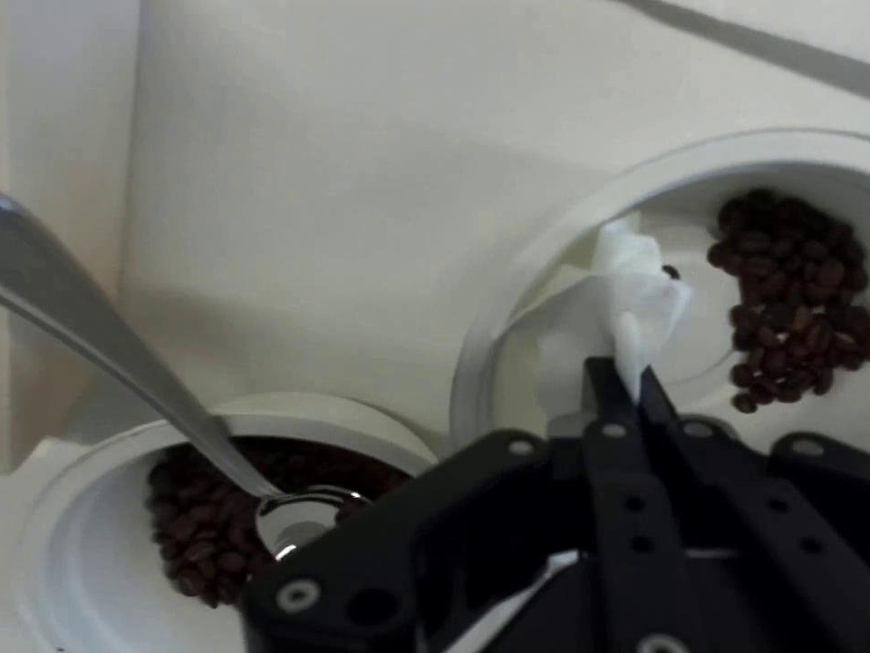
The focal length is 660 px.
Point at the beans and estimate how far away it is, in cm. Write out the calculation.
Location: (791, 299)
Edge pixels: (738, 303), (869, 281)
Apparent size = √((869 − 738)² + (303 − 281)²) = 133 px
Real size ≈ 4.2 cm
Distance from the camera = focal length × real size ÷ apparent size = 660 × 4.2 ÷ 133 = 20.8 cm
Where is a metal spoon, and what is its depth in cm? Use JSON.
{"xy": [91, 317], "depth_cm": 13.9}
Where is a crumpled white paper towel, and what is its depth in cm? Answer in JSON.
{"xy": [633, 296], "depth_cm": 16.9}
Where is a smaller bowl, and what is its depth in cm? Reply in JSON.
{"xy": [72, 545], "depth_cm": 21.6}
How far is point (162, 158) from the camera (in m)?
0.20
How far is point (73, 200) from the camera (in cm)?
17.4
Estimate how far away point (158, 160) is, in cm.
19.6
